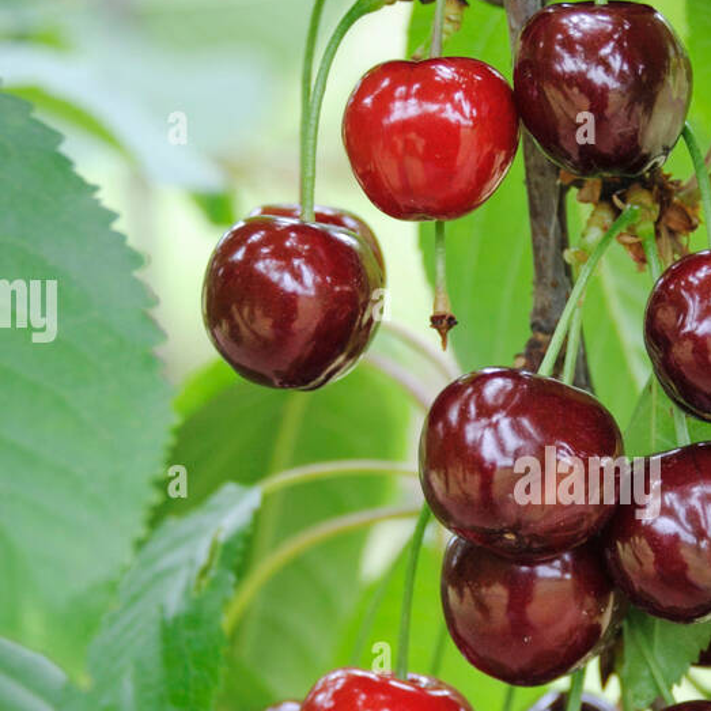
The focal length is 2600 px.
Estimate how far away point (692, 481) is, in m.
0.290
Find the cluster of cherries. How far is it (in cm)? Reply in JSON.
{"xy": [545, 526], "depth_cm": 28.6}
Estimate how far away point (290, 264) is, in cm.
29.9
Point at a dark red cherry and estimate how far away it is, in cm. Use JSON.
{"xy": [521, 462], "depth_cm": 28.1}
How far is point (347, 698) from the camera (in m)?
0.322
